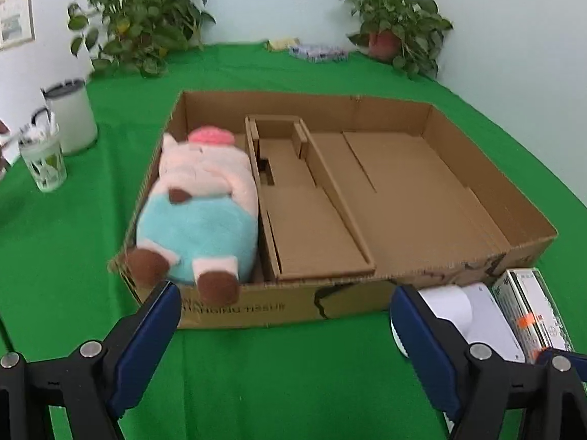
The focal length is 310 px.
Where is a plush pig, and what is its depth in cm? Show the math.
Pixel: (201, 213)
Edge pixels: (145, 199), (258, 241)
Apparent size = √((258 - 145)² + (241 - 199)²) = 121 px
True size ≈ 9.3 cm
Distance from the camera = focal length · true size / apparent size = 310 · 9.3 / 121 = 23.8 cm
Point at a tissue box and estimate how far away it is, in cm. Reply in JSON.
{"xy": [532, 310], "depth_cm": 23.3}
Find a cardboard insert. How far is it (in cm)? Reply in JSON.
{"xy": [309, 223], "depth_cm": 28.1}
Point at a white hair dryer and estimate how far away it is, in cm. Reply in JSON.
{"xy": [451, 304], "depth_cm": 22.1}
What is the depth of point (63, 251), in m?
0.28
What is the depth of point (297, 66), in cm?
88.5
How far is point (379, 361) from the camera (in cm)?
23.4
